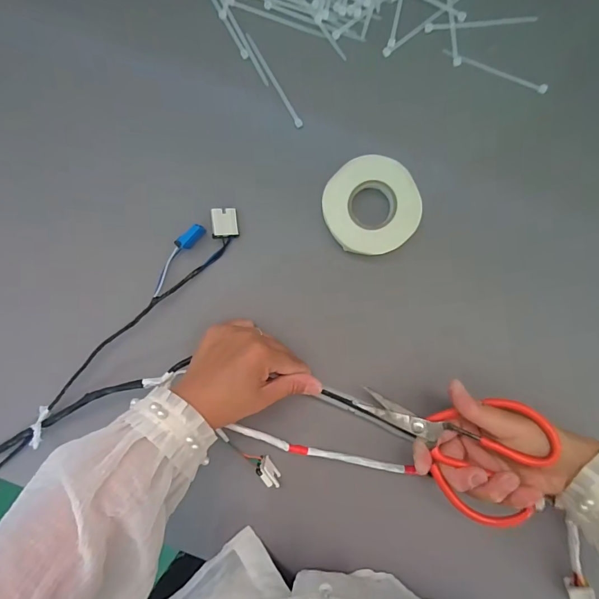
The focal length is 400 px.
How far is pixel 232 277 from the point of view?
390 millimetres

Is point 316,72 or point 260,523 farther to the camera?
point 260,523

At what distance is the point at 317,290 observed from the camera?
0.39 metres

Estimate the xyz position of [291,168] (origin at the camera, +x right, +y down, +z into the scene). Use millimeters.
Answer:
(-7, -126, 383)

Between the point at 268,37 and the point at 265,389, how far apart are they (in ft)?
1.05

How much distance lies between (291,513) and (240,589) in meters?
0.08

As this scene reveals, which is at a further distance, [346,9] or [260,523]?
[260,523]

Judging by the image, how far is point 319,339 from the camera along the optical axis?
39.2cm

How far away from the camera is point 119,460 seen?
0.917 feet

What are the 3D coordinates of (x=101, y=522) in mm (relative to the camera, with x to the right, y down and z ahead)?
(-133, 150, 269)

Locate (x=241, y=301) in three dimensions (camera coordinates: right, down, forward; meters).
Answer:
(-0.057, 0.002, 0.391)

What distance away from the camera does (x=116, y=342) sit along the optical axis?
1.323ft

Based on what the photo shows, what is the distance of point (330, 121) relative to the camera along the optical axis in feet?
1.24

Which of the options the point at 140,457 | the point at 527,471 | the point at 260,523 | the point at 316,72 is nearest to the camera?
the point at 140,457

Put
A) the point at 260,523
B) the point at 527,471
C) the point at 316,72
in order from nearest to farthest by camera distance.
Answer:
1. the point at 527,471
2. the point at 316,72
3. the point at 260,523

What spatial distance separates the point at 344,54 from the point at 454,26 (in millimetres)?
100

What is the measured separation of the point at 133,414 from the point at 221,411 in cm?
6.8

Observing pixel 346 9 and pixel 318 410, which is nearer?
pixel 346 9

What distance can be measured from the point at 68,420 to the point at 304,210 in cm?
32.1

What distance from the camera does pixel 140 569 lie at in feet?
0.97

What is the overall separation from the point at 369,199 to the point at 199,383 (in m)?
0.23

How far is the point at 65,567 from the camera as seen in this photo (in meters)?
0.26

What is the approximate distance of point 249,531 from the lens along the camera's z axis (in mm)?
412
